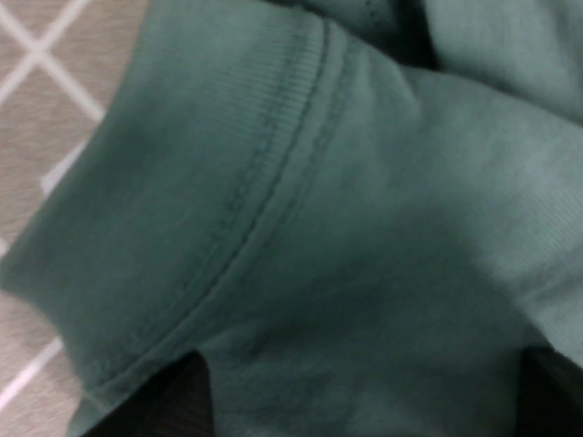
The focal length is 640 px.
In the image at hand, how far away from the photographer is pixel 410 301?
11.7cm

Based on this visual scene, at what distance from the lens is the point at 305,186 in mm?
114

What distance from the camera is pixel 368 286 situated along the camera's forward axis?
0.119 metres

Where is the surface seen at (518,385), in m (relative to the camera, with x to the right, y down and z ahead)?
(0.041, 0.030, 0.112)

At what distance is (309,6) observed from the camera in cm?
12.7

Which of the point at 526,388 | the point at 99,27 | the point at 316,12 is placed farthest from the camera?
the point at 99,27

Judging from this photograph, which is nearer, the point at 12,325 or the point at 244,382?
the point at 244,382

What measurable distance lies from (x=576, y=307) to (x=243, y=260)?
0.061 metres

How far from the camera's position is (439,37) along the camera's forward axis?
11.9 centimetres

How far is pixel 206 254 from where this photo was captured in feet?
0.388

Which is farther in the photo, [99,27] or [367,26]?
[99,27]

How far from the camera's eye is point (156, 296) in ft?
0.401

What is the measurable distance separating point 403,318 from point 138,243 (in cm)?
5.2

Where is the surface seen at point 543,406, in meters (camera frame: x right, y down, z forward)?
(0.040, 0.030, 0.100)

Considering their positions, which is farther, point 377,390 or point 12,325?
point 12,325

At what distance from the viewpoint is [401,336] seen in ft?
0.387

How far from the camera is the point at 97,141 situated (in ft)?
0.416

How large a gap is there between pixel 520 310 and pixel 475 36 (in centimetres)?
5.2

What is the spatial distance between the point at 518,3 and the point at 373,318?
65 millimetres

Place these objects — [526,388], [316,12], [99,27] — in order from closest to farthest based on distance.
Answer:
[526,388]
[316,12]
[99,27]

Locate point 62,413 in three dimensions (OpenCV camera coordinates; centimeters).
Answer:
(-5.4, 4.6, 15.6)

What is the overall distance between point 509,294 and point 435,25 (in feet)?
0.169
